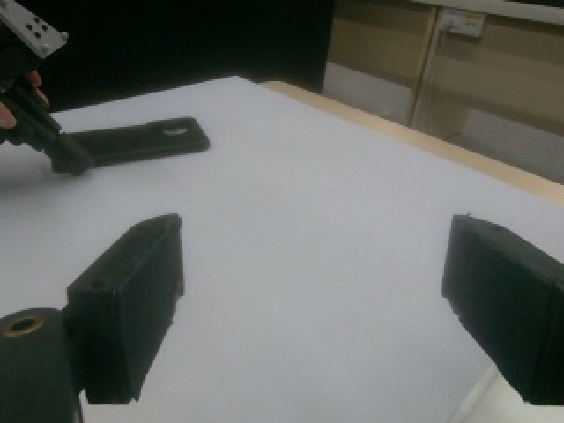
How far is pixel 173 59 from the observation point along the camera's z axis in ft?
3.789

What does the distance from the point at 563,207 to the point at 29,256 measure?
1.564 ft

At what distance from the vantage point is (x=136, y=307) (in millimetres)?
68

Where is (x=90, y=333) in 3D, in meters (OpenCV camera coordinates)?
(-0.032, 0.020, 0.063)

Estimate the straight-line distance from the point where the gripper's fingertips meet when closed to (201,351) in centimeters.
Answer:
14.9

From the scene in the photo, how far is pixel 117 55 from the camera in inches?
40.57

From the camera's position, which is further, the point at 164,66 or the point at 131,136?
the point at 164,66

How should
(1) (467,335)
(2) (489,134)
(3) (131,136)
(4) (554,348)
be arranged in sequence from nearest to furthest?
(4) (554,348), (1) (467,335), (3) (131,136), (2) (489,134)

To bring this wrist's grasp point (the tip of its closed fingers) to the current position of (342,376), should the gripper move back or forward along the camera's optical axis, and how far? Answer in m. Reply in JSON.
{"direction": "forward", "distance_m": 0.106}

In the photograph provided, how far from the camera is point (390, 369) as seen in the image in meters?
0.223

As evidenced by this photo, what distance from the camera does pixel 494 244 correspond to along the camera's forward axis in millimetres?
83

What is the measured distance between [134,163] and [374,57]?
5.610ft

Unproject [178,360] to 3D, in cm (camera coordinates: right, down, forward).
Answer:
(-6.0, 8.7, 22.2)

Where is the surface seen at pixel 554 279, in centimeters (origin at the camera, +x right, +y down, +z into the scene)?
(4.8, 1.2, 6.8)

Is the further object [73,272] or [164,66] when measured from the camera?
[164,66]

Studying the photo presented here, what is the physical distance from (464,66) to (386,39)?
380 millimetres

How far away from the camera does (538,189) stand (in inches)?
17.23

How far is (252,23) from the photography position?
4.221 ft

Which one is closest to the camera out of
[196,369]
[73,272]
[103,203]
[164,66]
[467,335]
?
[196,369]

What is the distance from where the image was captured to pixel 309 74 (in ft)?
5.048

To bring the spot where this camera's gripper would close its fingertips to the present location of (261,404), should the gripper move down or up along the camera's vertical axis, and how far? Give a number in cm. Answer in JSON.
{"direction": "down", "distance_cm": 9.6}

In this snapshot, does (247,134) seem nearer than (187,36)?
Yes

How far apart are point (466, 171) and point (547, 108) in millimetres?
1328

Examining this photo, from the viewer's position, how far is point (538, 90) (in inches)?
56.48

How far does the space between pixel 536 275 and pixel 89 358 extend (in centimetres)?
8.0

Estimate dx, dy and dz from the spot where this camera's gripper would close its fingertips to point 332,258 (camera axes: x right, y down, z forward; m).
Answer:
(0.031, 0.030, 0.188)

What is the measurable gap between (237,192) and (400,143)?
0.231 meters
